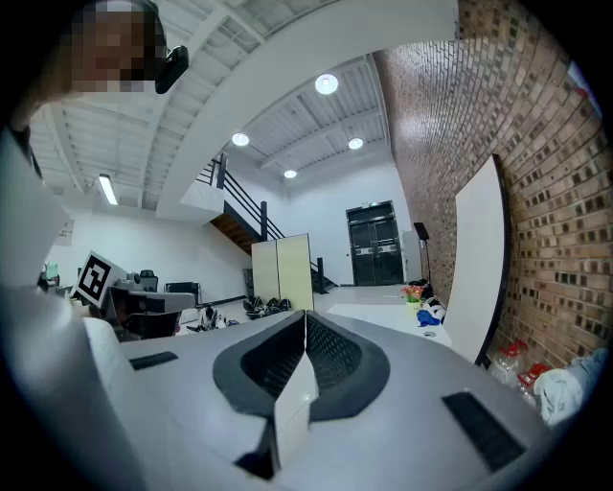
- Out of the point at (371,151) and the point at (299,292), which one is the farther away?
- My answer is the point at (371,151).
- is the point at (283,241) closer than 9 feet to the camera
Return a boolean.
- False
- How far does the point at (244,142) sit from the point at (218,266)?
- 13.6 feet or so.
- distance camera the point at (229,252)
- Close to 15.3 feet.
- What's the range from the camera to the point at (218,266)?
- The depth is 13.8 feet.
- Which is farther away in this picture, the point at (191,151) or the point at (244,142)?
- Farther: the point at (244,142)
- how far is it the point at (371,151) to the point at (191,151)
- About 21.9 feet.
